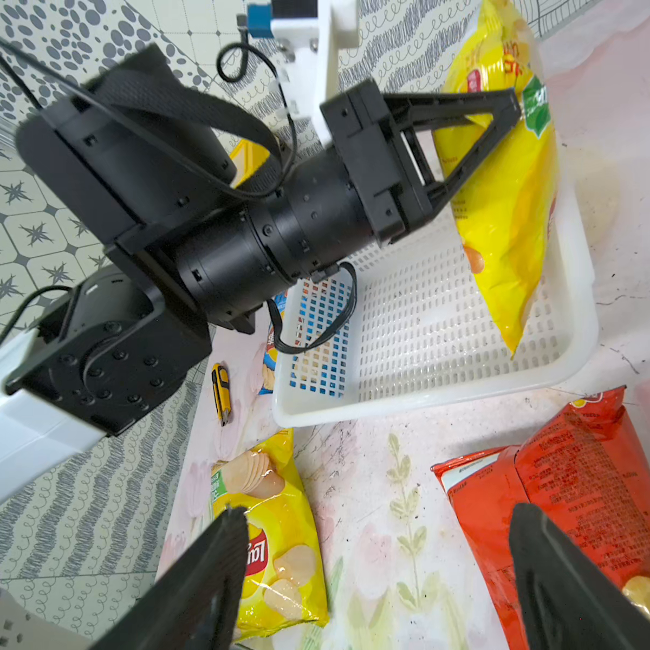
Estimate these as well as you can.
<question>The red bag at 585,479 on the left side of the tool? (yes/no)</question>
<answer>no</answer>
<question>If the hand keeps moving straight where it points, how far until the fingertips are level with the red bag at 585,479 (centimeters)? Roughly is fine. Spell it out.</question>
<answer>ten centimetres</answer>
